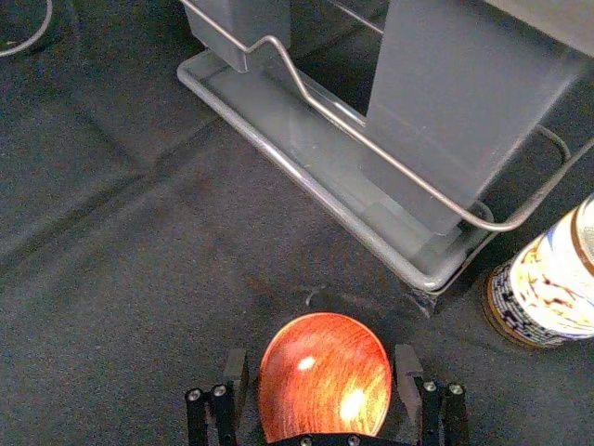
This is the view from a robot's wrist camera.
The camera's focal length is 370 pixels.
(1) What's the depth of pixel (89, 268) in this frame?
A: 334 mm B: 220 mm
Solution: B
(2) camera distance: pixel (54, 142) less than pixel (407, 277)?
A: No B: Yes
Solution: A
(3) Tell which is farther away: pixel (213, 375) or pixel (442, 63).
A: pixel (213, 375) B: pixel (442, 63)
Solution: A
